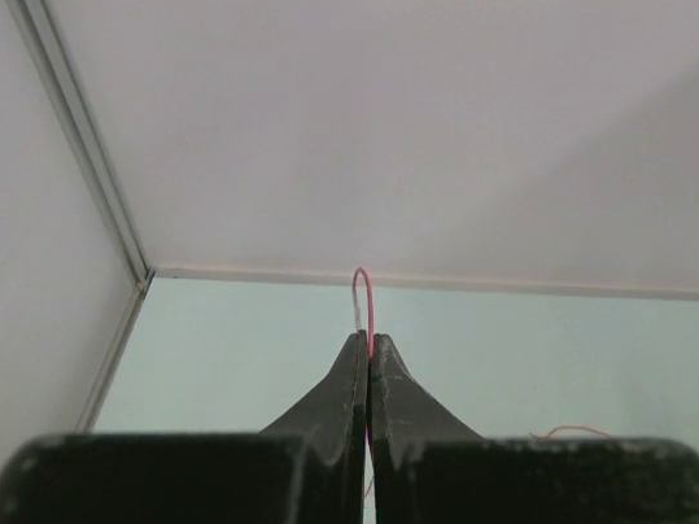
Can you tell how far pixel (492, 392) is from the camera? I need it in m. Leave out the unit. 0.72
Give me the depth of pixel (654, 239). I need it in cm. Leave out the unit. 80
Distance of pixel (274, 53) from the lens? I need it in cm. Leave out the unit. 62
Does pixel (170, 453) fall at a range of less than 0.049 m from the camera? yes
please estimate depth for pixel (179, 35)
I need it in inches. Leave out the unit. 24
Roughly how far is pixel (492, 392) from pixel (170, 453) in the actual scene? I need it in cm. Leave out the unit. 74
